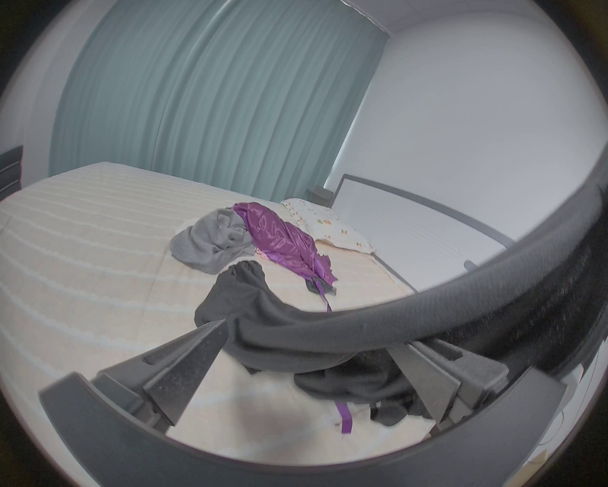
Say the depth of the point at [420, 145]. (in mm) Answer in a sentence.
The point at [420, 145] lies at roughly 782 mm from the camera.

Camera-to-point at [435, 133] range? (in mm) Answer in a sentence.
The distance from the camera to the point at [435, 133] is 686 mm.

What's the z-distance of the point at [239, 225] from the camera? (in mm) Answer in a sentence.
The point at [239, 225] has a depth from the camera of 437 mm.

